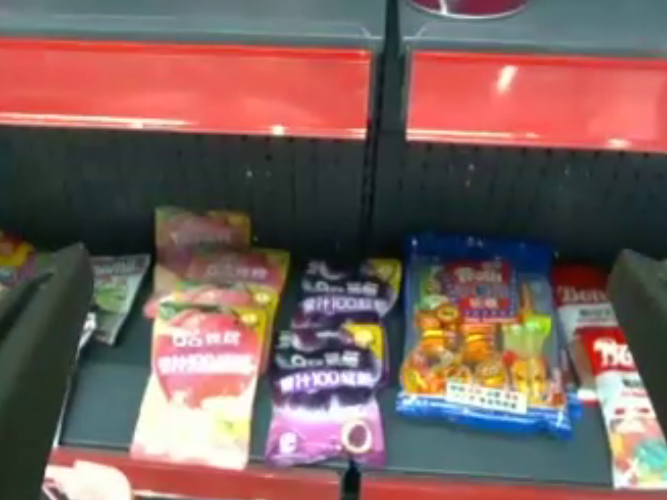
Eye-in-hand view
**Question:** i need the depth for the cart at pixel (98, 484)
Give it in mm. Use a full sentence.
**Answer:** The camera sees the cart at pixel (98, 484) at a depth of 366 millimetres.

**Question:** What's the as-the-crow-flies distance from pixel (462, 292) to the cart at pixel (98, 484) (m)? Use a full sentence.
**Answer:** The direct distance between pixel (462, 292) and the cart at pixel (98, 484) works out to 0.447 metres.

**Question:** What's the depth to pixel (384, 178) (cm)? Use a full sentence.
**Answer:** From where the picture was taken, pixel (384, 178) is about 74.0 centimetres away.

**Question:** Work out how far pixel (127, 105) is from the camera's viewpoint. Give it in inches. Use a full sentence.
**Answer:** From the viewpoint of this photo, pixel (127, 105) is 12.7 inches away.

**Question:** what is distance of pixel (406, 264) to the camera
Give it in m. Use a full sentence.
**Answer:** Pixel (406, 264) has a depth from the camera of 0.743 metres.

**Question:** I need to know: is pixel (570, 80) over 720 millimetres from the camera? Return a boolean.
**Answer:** False

